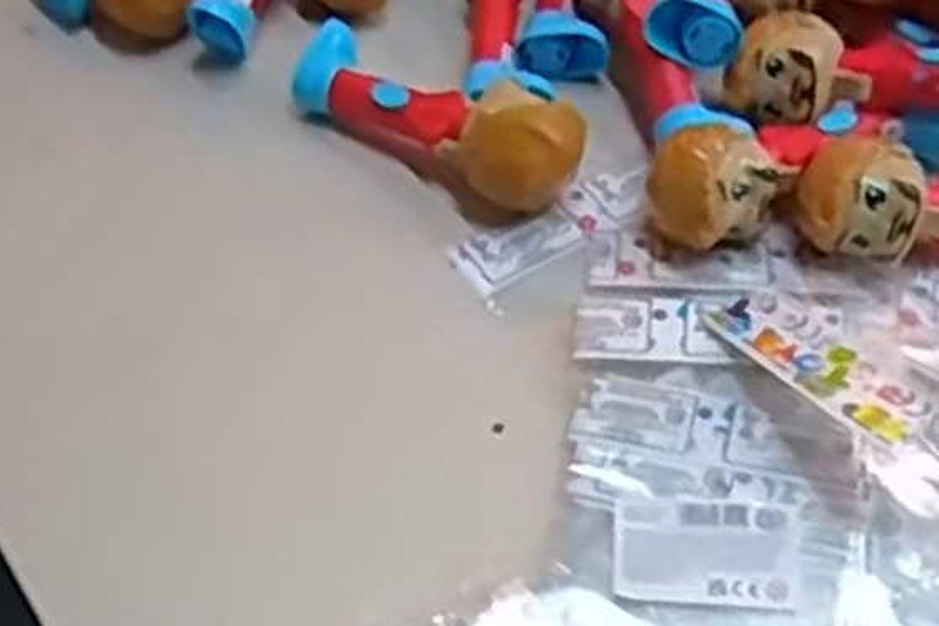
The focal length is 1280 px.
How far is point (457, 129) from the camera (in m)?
0.483
